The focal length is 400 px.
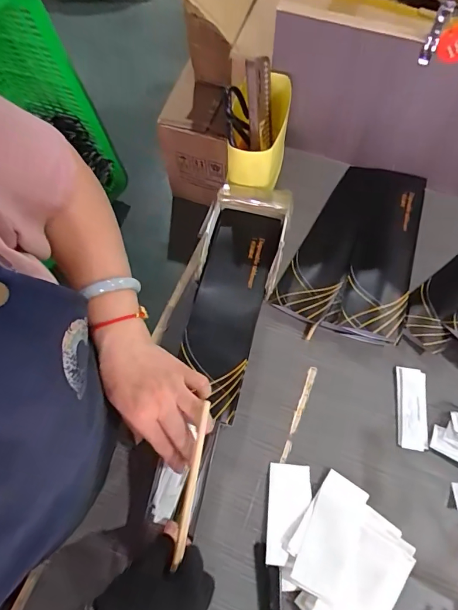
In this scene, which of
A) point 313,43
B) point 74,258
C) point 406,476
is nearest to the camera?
point 74,258

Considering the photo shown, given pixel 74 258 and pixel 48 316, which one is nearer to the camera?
pixel 48 316

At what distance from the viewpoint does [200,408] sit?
0.38 metres

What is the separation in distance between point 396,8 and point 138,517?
0.80m

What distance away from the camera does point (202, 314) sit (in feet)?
1.60

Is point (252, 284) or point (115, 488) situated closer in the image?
point (115, 488)

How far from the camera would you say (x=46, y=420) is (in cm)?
27.3

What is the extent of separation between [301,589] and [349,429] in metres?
0.17

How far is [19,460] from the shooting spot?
0.25 metres

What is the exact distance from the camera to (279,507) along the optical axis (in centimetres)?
42.9

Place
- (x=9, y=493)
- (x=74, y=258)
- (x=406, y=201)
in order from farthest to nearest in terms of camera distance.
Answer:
(x=406, y=201), (x=74, y=258), (x=9, y=493)

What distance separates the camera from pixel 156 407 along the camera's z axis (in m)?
0.37

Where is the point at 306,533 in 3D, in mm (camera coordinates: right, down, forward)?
(79, 236, 409)

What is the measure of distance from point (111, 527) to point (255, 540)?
6.08 inches

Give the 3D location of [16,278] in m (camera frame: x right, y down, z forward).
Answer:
(-0.137, -0.017, 0.255)

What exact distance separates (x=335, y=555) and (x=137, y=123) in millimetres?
2088

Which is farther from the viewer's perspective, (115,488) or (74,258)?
(115,488)

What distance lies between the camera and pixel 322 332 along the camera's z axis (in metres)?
0.51

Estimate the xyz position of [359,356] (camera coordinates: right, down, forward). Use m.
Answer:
(0.165, 0.065, 0.499)

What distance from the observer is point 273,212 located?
1.745ft

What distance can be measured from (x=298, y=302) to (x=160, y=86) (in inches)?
72.11

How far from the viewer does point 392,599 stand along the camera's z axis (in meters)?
0.37

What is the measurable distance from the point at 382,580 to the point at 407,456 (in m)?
0.13
